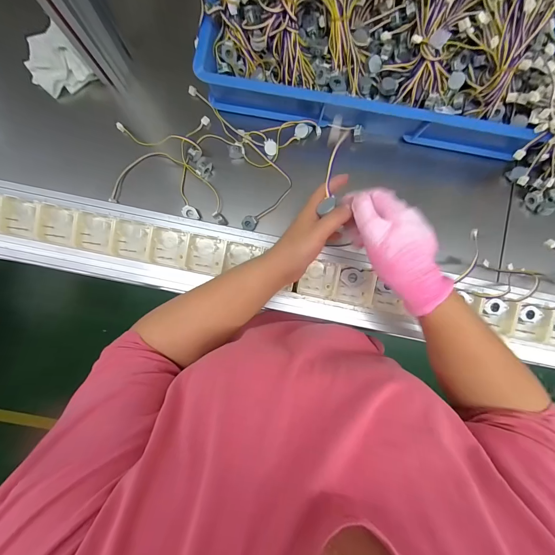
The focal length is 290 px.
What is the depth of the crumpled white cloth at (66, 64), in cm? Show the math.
Endpoints: (28, 36), (74, 94)
Actual size ≈ 13.3 cm
Size in the image = √((74 - 28)² + (94 - 36)²) = 74 px
Distance from the camera = focal length · actual size / size in the image = 290 · 13.3 / 74 = 52.1 cm
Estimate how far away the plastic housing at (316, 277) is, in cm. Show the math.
Endpoints: (297, 283), (333, 290)
Actual size ≈ 5.1 cm
Size in the image = √((333 - 297)² + (290 - 283)²) = 37 px
Distance from the camera = focal length · actual size / size in the image = 290 · 5.1 / 37 = 40.0 cm
